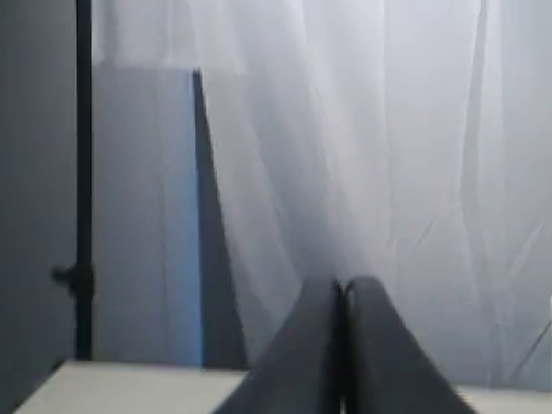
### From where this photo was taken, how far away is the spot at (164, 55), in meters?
0.957 meters

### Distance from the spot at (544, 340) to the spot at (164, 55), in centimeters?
64.9 centimeters

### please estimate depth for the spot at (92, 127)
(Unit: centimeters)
90.4 centimeters

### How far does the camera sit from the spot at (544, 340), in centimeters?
88.6 centimeters

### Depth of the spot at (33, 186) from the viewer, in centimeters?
119.7 centimeters

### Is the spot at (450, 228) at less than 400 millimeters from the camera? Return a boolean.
False

